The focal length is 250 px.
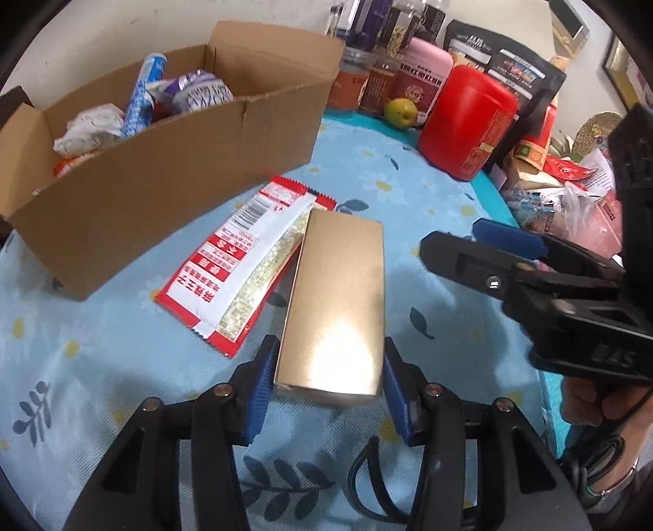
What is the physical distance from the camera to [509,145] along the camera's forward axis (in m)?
0.284

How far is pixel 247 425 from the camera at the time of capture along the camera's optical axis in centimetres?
6.6

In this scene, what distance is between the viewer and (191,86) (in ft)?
0.445

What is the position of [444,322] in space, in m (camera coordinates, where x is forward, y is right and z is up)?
(0.163, 0.085, -0.033)

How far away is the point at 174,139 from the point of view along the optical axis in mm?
96

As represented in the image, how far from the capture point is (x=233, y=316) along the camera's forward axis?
0.128m

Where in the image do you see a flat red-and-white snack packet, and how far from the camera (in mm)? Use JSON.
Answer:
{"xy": [229, 278], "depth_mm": 135}

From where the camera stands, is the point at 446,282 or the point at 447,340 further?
the point at 446,282

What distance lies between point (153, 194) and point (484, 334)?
24.6 centimetres

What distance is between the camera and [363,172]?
23.2 centimetres

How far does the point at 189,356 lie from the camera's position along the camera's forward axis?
0.372 feet

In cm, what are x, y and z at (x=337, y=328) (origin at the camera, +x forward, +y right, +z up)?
(10.2, 0.5, -2.1)

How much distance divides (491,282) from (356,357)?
0.059 metres

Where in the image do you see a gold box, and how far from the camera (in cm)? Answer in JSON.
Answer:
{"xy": [338, 302], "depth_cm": 11.0}

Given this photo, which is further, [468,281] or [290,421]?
[290,421]

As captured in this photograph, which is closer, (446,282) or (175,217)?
(175,217)

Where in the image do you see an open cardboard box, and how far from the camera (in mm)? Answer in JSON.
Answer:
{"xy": [163, 196], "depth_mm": 118}

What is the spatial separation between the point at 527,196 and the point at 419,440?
0.379 metres

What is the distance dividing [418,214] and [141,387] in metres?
0.250

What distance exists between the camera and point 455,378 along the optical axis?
14.1cm
